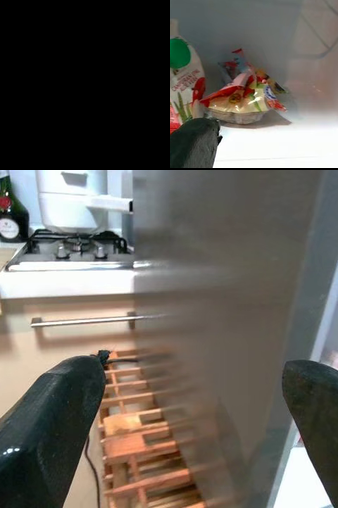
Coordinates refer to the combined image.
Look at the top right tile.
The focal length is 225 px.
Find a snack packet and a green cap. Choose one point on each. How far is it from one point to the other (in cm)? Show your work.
Snack packet: at (243, 98), depth: about 26.3 cm
Green cap: at (175, 53), depth: about 21.5 cm
Gap in the image plane: about 7.2 cm
Depth gap = 26.3 - 21.5 = 4.8 cm
Total distance = sqrt(gap in the image plane^2 + depth gap^2) = sqrt(7.2^2 + 4.8^2) = 8.7 cm
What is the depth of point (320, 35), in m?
0.35
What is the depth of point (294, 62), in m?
0.37
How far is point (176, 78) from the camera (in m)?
0.22
